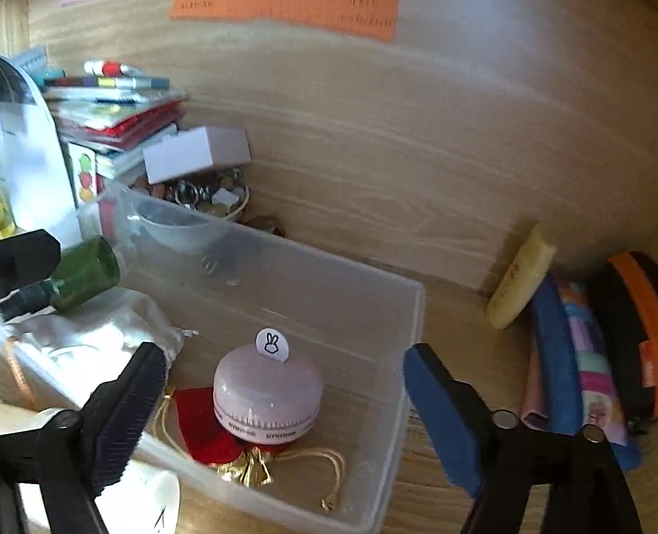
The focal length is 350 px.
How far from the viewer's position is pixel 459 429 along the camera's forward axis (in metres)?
0.073

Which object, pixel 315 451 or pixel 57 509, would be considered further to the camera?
pixel 315 451

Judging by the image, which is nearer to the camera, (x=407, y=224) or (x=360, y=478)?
(x=360, y=478)

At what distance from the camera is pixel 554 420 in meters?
0.189

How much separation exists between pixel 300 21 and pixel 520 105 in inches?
7.66

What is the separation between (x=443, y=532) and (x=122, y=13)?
1.726 feet

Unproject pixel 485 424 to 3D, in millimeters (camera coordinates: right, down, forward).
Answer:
(39, 38, 72)

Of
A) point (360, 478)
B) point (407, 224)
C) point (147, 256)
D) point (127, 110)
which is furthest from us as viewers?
point (407, 224)

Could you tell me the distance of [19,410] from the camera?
0.115 meters

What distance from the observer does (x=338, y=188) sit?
12.71 inches

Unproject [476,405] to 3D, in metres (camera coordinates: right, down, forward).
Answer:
(0.039, 0.036, 0.079)

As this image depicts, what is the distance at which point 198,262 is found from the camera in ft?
0.940

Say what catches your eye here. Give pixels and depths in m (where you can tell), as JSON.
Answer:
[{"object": "yellow tube", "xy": [519, 278], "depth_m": 0.277}, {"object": "white drawstring pouch", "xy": [86, 340], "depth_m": 0.152}, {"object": "pink round timer", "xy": [265, 396], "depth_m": 0.166}, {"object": "clear plastic bin", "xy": [407, 334]}, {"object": "white box", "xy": [199, 155], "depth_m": 0.251}, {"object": "small white bowl", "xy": [171, 228], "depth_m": 0.259}]

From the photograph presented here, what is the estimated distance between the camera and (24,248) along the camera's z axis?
89 millimetres

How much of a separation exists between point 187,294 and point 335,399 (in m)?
0.148

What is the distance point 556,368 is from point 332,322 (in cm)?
18.4

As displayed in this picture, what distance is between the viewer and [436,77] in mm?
241

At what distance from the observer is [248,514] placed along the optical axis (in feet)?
0.519
